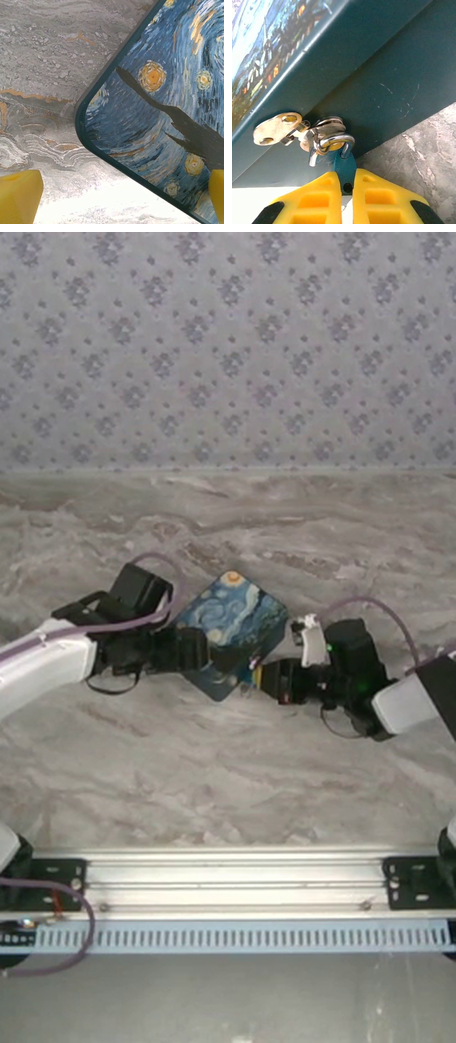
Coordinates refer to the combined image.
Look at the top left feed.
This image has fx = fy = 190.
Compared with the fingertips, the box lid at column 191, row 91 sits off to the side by 0.031 m right.
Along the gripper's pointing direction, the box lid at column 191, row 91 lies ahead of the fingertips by 0.013 m.
